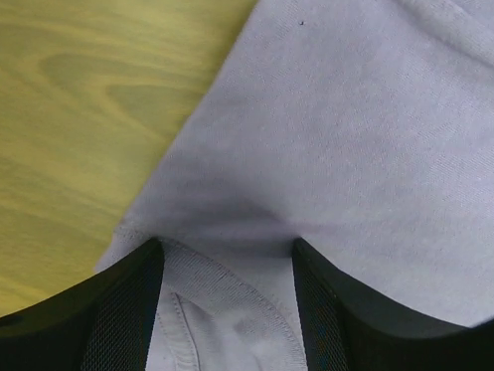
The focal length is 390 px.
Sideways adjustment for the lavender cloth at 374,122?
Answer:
5.2 centimetres to the right.
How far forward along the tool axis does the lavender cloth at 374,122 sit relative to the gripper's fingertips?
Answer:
2.4 centimetres.
